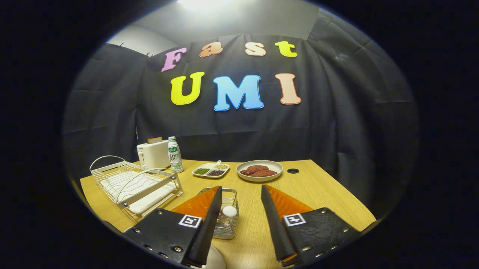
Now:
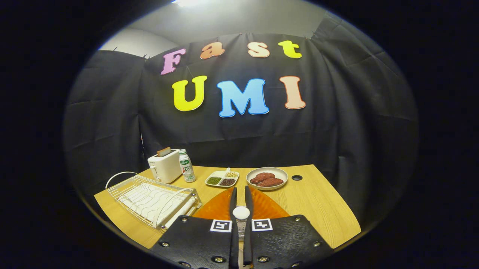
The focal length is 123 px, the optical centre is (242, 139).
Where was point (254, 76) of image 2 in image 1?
[250, 72]
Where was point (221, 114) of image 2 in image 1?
[216, 108]
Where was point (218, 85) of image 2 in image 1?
[215, 80]
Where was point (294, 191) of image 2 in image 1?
[290, 183]
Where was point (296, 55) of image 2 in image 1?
[291, 54]
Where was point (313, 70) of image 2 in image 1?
[309, 67]
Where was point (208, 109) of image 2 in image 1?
[203, 103]
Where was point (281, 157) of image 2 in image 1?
[277, 154]
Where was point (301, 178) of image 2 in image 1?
[297, 171]
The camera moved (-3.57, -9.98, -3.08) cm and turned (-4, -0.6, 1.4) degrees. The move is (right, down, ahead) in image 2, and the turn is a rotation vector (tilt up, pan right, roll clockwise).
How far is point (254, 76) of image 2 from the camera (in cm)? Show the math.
Same point in image 1: (250, 72)
Lens distortion: too large to triangulate
Depth by eye ≈ 76.8 cm
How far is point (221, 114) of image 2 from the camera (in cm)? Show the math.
Same point in image 1: (216, 108)
Lens distortion: too large to triangulate
Depth by eye ≈ 82.0 cm
